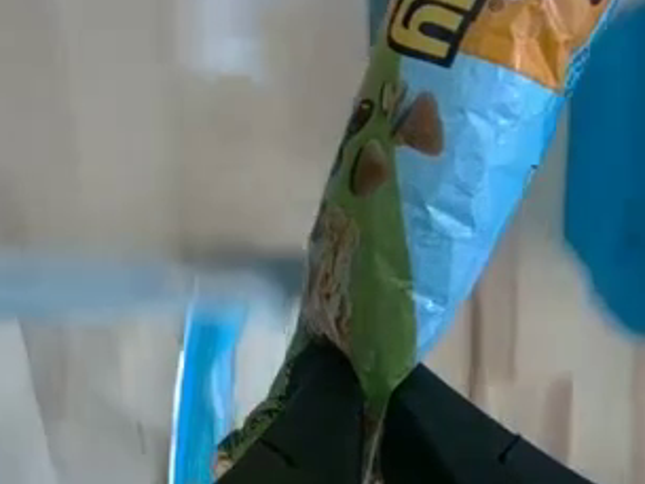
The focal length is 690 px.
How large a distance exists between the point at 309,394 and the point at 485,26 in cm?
5.1

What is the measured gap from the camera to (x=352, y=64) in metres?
0.296

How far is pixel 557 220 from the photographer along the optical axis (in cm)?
31.7

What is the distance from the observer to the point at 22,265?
0.321 m

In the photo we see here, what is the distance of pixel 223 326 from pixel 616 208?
0.188 meters

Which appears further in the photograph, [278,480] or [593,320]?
[593,320]

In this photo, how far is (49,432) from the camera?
339 millimetres

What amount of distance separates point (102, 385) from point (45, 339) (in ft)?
0.115

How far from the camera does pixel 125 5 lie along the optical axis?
0.290 meters

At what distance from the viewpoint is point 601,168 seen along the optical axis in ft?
1.004

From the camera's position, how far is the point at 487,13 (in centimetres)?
8.8

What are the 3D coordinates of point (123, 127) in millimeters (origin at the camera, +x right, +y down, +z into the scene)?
(-88, -50, 305)

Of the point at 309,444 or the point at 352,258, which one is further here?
the point at 352,258

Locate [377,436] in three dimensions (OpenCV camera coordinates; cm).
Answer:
(0.7, 2.6, 9.2)

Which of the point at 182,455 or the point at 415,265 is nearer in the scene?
the point at 415,265

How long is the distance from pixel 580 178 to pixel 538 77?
0.234 meters

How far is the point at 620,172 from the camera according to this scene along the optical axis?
0.307 m
